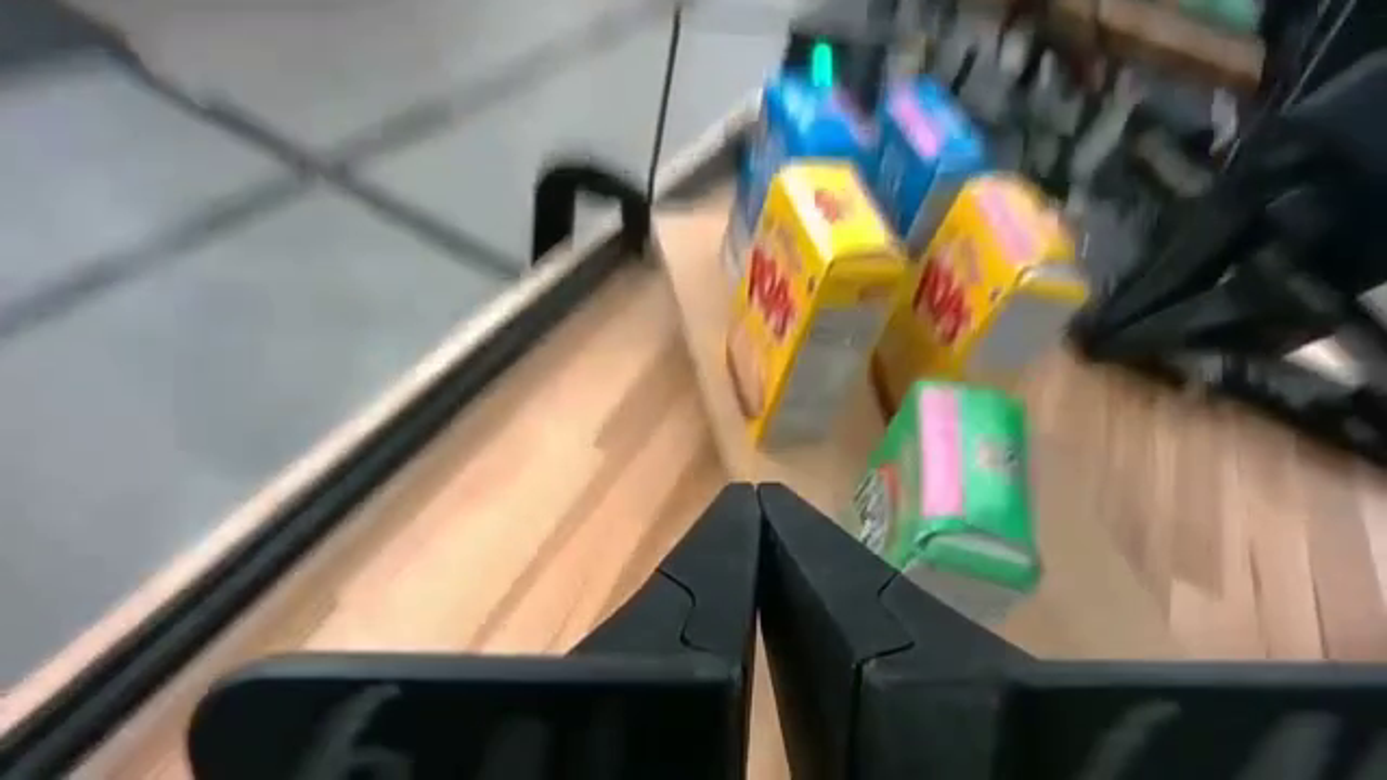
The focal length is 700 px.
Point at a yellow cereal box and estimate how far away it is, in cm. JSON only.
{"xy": [826, 263], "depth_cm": 28.7}
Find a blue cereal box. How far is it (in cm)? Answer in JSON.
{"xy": [932, 154], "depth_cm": 36.9}
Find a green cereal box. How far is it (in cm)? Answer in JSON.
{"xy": [941, 499], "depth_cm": 22.3}
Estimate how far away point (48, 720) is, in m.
0.261
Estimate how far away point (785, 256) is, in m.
0.325
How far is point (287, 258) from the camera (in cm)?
154.3
